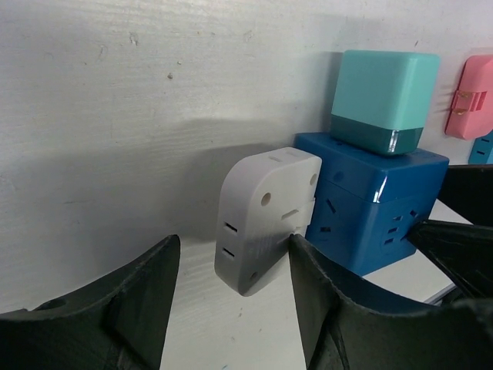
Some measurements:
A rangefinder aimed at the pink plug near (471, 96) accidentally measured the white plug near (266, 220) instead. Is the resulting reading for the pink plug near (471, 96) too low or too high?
too low
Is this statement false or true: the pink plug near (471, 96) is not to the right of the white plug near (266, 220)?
false
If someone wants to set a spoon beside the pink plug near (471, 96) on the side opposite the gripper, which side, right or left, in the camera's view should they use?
right
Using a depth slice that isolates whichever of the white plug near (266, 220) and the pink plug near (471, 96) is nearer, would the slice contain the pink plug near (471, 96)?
no
